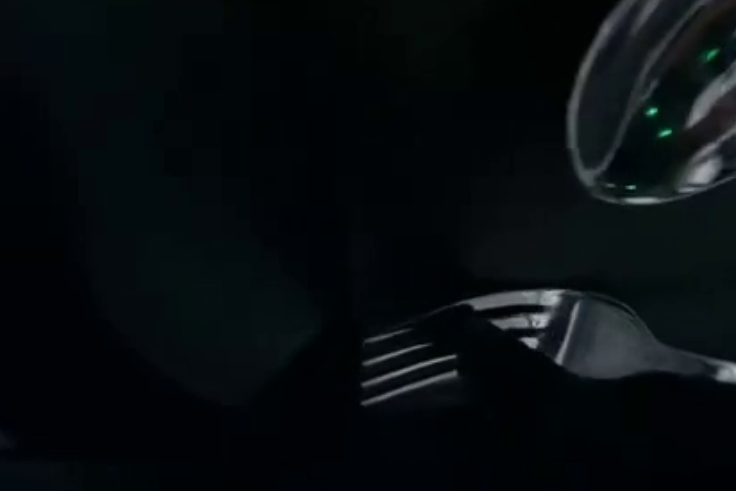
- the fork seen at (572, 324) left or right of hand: Right.
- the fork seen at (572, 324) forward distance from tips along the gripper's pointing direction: 0.9 cm.
